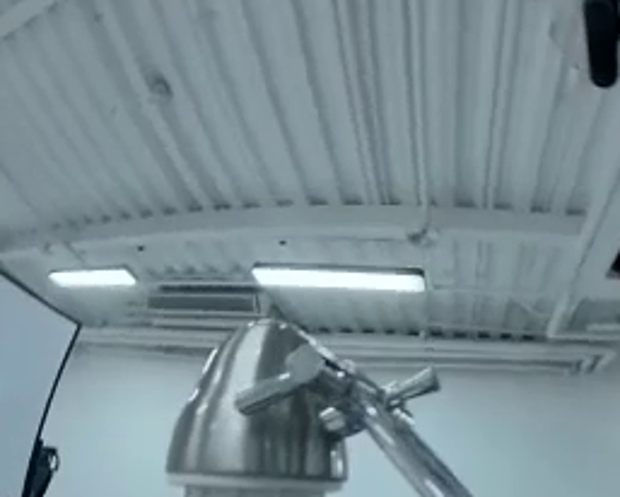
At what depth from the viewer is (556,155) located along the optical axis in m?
1.670

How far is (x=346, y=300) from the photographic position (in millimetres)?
3198

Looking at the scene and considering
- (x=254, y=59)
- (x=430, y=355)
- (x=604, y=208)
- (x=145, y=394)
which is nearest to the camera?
(x=604, y=208)

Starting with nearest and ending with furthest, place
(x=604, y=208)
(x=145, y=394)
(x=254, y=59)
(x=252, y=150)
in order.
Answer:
(x=604, y=208)
(x=254, y=59)
(x=252, y=150)
(x=145, y=394)

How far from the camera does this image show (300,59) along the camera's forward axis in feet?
6.028

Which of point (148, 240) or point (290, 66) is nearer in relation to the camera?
point (290, 66)

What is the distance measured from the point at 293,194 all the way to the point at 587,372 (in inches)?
110.77

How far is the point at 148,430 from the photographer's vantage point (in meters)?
3.277

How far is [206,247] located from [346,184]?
1.364 meters

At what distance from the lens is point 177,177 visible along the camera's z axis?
105.66 inches

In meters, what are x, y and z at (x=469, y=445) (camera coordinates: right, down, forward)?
(1.145, 1.531, 2.368)

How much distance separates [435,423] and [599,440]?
1432 mm

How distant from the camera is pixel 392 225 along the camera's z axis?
221.7 centimetres

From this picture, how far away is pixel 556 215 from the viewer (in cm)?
189.4

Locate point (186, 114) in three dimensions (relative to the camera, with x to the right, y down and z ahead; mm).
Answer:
(-729, -765, 2277)

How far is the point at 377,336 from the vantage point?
3.213 m

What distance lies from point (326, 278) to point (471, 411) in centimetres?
160.1

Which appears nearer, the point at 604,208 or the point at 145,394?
the point at 604,208

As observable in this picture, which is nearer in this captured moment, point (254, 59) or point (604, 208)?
point (604, 208)

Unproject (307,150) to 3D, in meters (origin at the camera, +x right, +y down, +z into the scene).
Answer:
(-0.028, -0.559, 2.236)

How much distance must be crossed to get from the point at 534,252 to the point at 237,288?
7.983 feet

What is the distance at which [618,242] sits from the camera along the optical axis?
1.598 meters

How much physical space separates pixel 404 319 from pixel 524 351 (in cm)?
113.0
